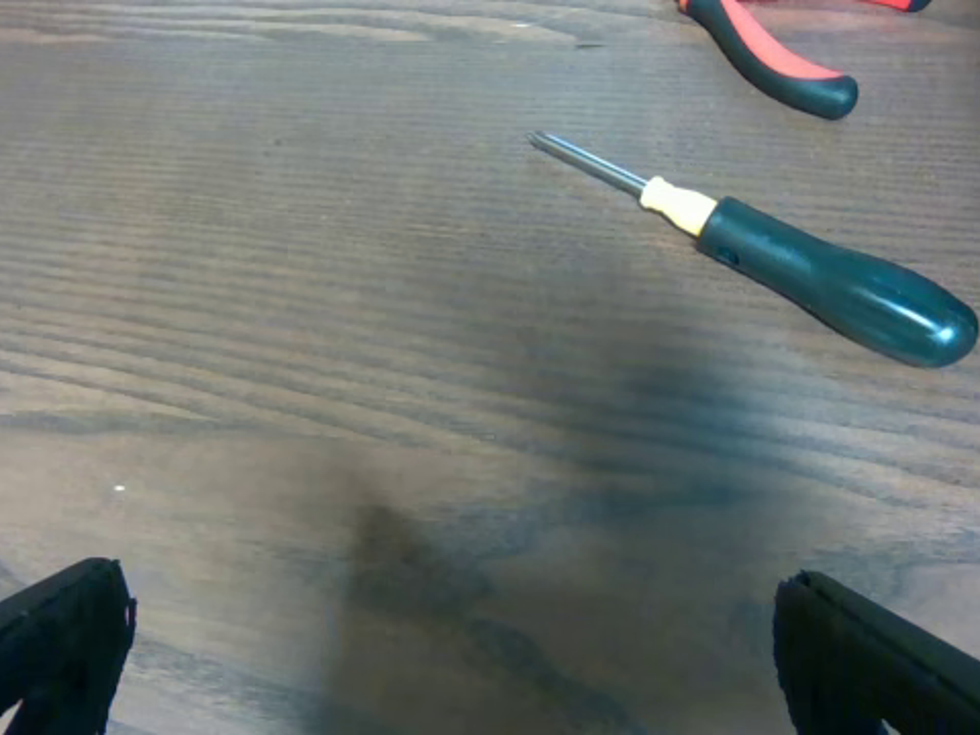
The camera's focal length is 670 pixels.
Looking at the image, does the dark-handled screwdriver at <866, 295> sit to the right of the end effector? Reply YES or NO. YES.
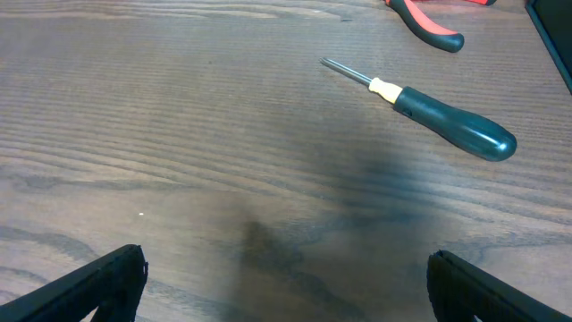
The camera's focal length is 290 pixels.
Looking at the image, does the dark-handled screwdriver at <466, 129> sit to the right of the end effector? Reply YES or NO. YES.
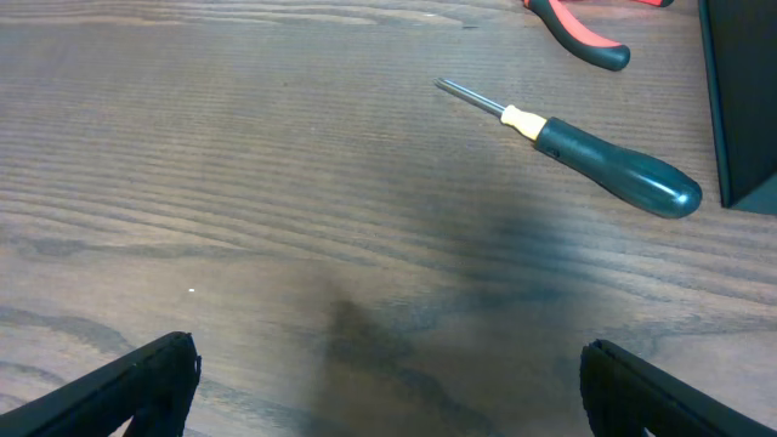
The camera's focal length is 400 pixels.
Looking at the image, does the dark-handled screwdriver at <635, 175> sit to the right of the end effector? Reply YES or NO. YES.
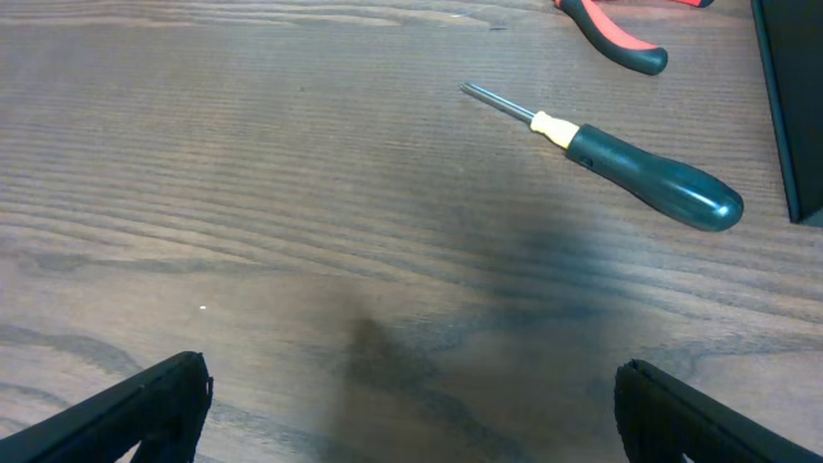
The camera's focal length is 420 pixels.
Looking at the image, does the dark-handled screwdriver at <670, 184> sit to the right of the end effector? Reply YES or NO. YES.
